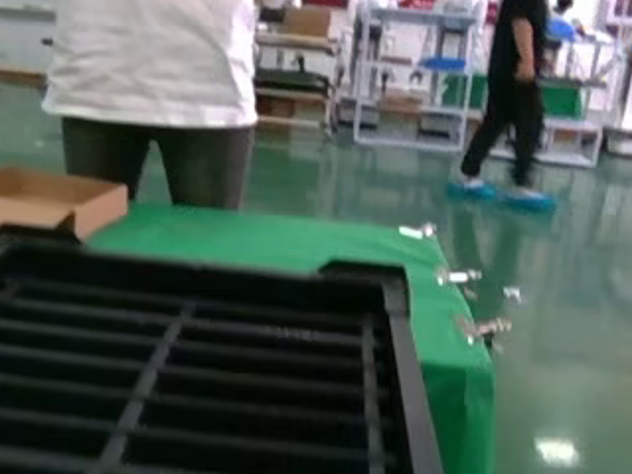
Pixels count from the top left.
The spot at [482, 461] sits 0.92 m from the camera.
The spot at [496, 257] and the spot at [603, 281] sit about 0.49 m from each other.
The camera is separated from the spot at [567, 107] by 6.00 m.
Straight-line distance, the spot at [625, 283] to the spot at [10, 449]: 3.58 m.
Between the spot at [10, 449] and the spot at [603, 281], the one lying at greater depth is the spot at [603, 281].
